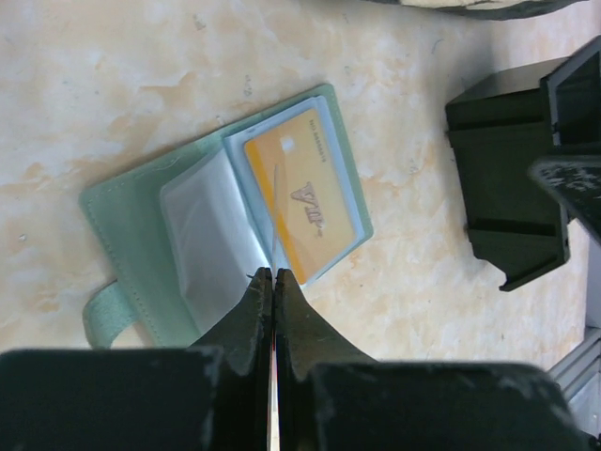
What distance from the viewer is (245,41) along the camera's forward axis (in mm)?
208

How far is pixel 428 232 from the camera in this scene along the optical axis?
33.5 centimetres

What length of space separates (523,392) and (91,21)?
0.622ft

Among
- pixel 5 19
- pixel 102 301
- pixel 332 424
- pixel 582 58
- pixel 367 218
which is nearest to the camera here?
pixel 332 424

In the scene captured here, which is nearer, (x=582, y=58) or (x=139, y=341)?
(x=139, y=341)

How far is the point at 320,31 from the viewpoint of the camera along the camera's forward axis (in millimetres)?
242

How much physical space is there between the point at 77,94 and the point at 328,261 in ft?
0.510

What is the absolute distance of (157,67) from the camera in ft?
0.586

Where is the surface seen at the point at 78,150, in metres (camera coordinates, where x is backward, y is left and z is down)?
(-0.160, 0.091, -0.031)

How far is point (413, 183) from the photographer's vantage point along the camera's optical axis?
12.43 inches

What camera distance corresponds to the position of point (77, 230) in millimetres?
161

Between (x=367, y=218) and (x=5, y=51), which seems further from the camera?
(x=367, y=218)

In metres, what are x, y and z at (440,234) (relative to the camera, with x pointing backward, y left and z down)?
(-0.348, -0.117, 0.008)

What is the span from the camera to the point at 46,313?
0.156 meters

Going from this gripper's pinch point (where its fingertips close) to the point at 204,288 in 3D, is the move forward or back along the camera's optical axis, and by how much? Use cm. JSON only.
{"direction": "forward", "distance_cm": 4.3}

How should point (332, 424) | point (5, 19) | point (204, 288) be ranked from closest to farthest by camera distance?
point (332, 424) < point (5, 19) < point (204, 288)

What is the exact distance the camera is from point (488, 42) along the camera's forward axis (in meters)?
0.377

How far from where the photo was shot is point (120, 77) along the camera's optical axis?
0.553 feet

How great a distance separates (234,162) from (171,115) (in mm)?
37

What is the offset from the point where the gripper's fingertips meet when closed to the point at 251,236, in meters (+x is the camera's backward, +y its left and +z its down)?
(-0.059, 0.016, -0.014)

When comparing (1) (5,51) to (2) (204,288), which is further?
(2) (204,288)

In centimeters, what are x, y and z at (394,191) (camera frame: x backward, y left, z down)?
(-30.1, -6.8, -2.5)

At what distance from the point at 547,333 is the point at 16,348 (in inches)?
23.01

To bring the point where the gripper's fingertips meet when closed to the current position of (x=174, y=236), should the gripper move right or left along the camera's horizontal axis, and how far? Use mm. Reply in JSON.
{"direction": "left", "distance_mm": 49}

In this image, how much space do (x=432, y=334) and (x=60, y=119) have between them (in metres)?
0.317

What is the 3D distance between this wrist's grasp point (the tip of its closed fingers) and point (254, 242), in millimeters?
64

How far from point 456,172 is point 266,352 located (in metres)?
0.320
